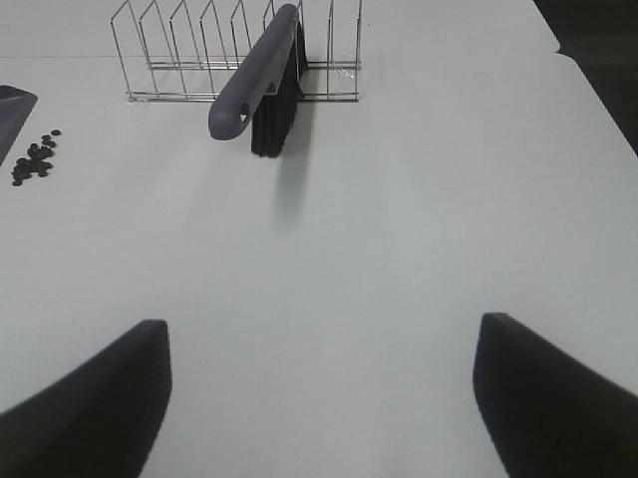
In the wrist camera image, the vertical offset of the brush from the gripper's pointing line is 35 mm up.
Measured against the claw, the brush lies left.
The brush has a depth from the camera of 456 mm.
